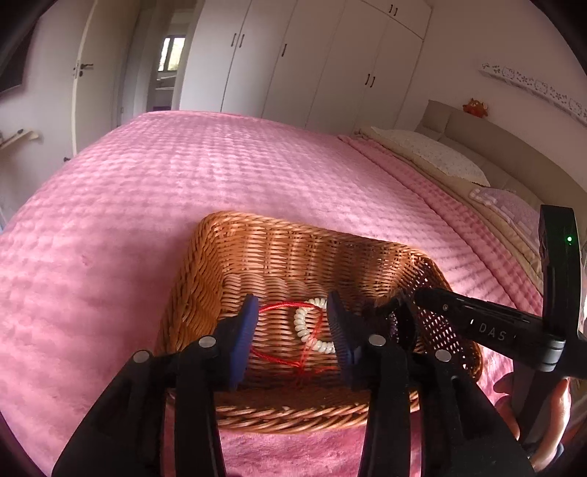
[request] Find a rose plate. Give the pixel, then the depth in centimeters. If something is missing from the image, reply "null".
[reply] null
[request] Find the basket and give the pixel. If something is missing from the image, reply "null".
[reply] (257, 257)
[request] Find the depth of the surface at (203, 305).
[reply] approx. 16.0 cm
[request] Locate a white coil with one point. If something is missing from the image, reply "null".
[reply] (305, 327)
